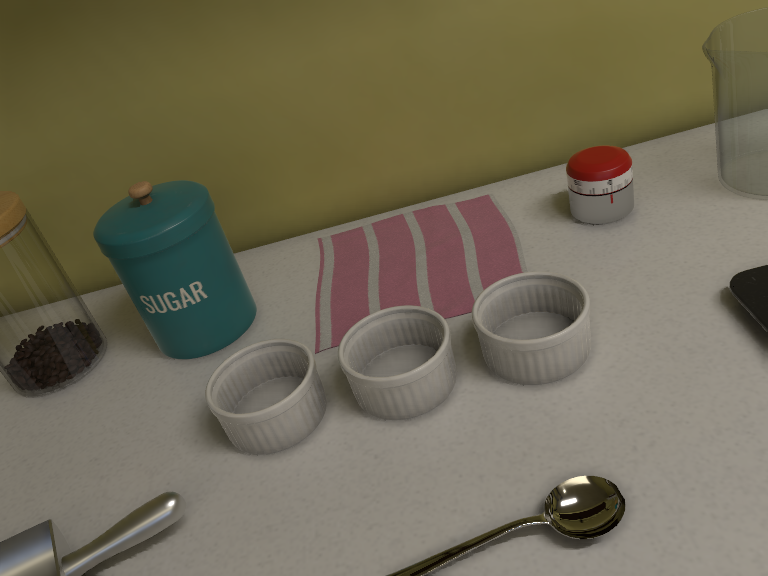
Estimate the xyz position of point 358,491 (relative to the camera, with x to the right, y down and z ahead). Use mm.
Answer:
(-18, 144, 494)

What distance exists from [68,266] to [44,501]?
0.337 meters

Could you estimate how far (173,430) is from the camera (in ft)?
1.960

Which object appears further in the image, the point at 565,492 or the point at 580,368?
the point at 580,368

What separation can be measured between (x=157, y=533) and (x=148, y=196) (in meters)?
0.293

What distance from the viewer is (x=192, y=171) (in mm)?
771

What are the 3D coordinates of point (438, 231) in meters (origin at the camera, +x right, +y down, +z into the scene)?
(0.059, -0.061, 0.752)

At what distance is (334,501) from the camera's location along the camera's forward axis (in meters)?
0.492

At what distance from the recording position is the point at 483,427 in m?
0.514

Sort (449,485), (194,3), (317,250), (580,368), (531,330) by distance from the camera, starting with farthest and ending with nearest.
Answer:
(317,250) → (194,3) → (531,330) → (580,368) → (449,485)

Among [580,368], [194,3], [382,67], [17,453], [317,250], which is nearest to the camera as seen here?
[580,368]

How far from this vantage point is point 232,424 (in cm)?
53.2

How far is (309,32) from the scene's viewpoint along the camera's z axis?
0.702 m

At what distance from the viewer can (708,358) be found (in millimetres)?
514

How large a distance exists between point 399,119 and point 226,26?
20.2cm

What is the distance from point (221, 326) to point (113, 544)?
237 mm

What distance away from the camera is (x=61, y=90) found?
71.0 centimetres

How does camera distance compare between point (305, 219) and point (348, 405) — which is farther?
point (305, 219)

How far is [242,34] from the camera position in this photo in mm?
697

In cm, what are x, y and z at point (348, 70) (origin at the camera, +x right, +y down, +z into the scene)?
(-3.7, -22.7, 72.7)

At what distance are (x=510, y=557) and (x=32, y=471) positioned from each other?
0.418m

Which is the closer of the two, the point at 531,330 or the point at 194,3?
the point at 531,330

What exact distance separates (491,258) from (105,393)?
1.296 feet
